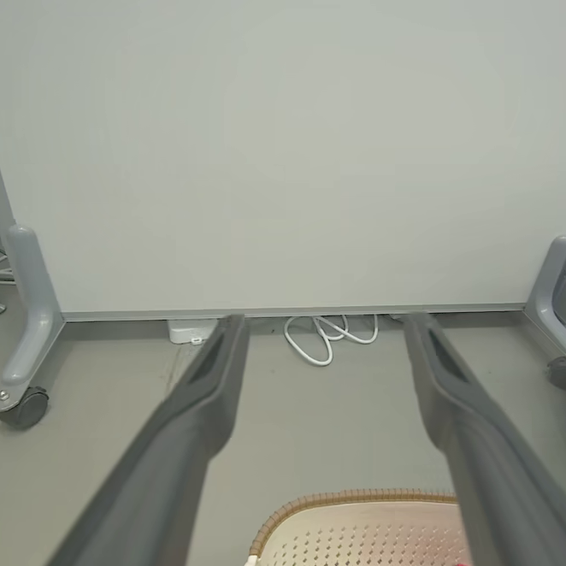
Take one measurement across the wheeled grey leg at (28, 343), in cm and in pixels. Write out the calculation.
Physical span: about 28.0 cm
Opposite edges: (20, 426), (38, 244)
Span in the image = sqrt((38 - 20)^2 + (426 - 244)^2) = 183 px
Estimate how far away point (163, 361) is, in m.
0.76
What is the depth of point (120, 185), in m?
0.62
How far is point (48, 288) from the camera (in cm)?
68.8
